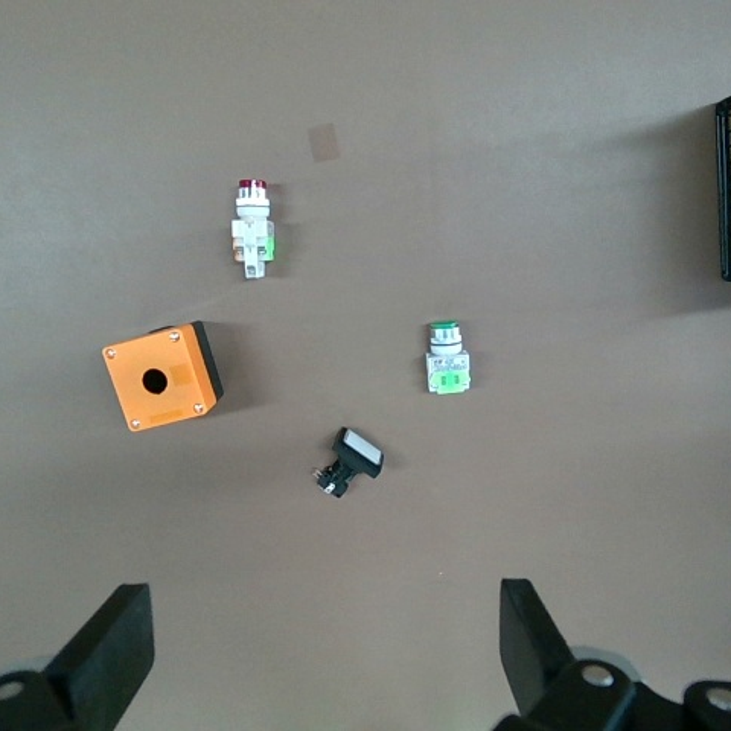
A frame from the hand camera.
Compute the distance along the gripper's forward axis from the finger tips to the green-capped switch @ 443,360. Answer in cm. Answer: 37.5 cm along the approach axis.
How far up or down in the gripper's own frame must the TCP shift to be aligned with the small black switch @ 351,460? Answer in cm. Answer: In the end effector's frame, the vertical correction needed to align with the small black switch @ 351,460 is 5.4 cm down.
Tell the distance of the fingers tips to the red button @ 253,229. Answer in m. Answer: The fingertips are 0.395 m from the red button @ 253,229.
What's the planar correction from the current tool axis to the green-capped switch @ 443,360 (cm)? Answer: To center the green-capped switch @ 443,360 on the tool axis, the gripper moves 7.9 cm right and 4.0 cm up.
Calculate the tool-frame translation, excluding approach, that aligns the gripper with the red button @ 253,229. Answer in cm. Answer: In the gripper's own frame, pointing the fingers straight at the red button @ 253,229 calls for a shift of 8.7 cm left and 15.4 cm up.
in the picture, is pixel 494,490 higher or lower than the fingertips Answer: In the picture, pixel 494,490 appears higher than the fingertips.
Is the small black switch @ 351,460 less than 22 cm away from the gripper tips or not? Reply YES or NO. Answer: NO
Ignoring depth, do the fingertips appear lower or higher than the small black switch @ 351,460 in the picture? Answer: In the picture, the fingertips appear lower than the small black switch @ 351,460.
